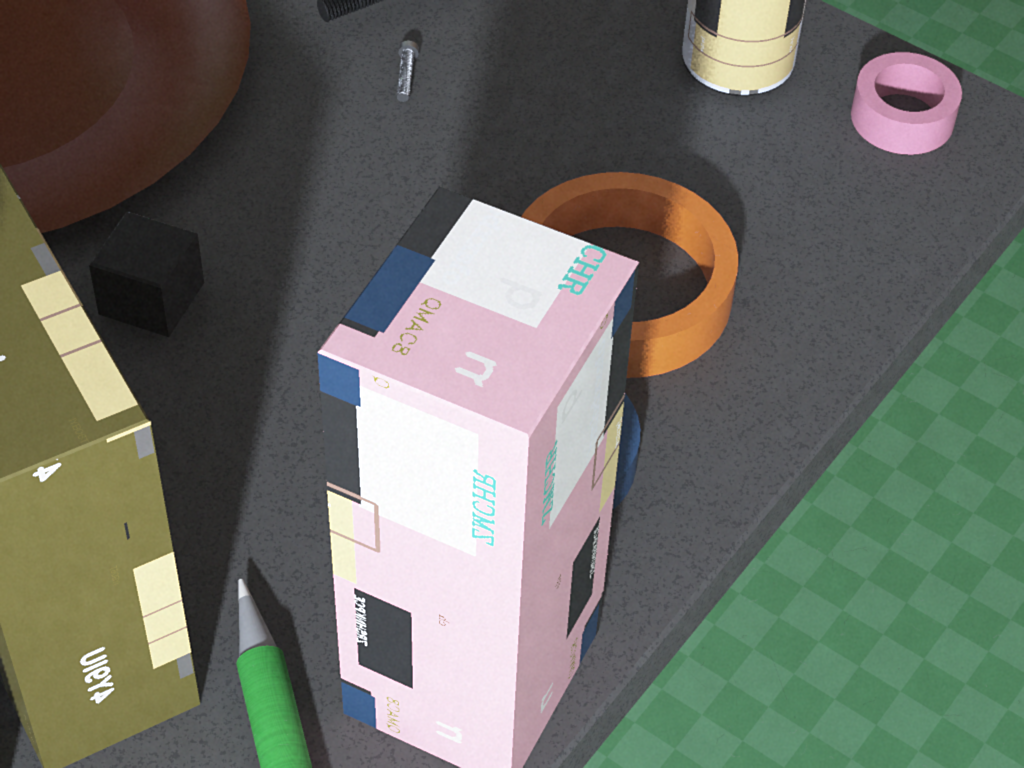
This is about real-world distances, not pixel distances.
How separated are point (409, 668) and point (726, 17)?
0.37 metres

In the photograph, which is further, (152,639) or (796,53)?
(796,53)

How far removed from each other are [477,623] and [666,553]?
0.16m

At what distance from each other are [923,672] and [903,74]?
0.99 m

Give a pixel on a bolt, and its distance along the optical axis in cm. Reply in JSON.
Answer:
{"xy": [406, 68], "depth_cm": 96.6}

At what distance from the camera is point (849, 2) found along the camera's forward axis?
2424 mm

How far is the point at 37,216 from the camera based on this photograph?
0.89m

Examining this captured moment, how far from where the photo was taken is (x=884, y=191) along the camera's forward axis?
934 mm

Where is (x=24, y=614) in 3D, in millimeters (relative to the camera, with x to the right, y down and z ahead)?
(-155, 74, 666)

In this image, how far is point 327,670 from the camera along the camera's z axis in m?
0.77

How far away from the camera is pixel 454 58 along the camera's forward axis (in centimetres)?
98.2

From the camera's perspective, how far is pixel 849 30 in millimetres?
1001

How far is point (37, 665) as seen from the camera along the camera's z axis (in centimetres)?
68.9

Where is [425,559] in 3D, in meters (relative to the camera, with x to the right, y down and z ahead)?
(-0.027, 0.055, 0.654)

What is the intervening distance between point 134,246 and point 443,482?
0.943ft

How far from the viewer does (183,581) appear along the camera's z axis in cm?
79.4

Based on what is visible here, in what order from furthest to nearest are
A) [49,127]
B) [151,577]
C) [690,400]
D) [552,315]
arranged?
[49,127]
[690,400]
[151,577]
[552,315]

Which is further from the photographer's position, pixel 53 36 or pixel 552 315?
pixel 53 36
